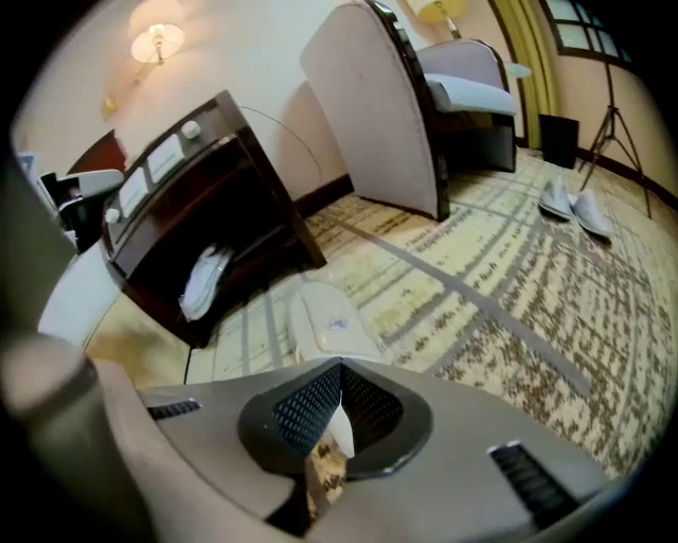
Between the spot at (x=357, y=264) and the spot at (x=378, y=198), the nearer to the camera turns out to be the spot at (x=357, y=264).
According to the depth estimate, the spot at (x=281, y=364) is 26.8 cm from the camera.
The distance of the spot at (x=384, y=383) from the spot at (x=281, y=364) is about 26.3 cm.
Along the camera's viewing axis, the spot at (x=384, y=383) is 7.1 cm out.
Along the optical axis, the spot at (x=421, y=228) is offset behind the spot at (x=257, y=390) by 33.9 cm.
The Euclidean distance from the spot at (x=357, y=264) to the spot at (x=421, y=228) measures 20.4 cm.
